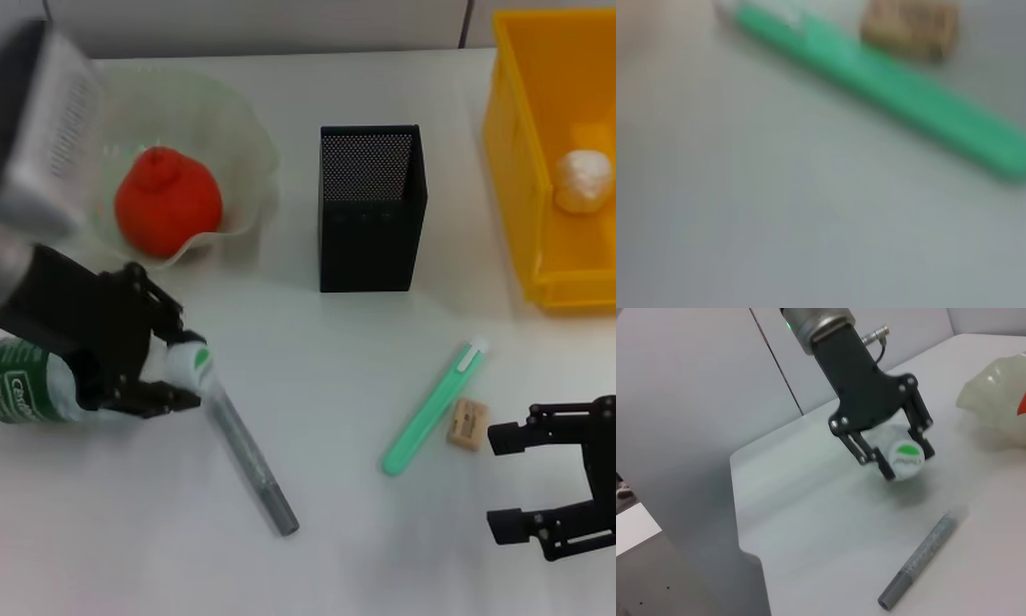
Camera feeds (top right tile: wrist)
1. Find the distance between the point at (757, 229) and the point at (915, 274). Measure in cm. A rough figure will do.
5 centimetres
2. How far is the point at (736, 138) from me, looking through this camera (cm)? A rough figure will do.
33 centimetres
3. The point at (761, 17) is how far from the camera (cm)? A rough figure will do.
34 centimetres
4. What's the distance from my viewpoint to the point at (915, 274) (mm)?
300 millimetres
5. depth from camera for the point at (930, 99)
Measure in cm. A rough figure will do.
32 centimetres
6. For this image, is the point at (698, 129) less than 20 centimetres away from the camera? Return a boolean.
false
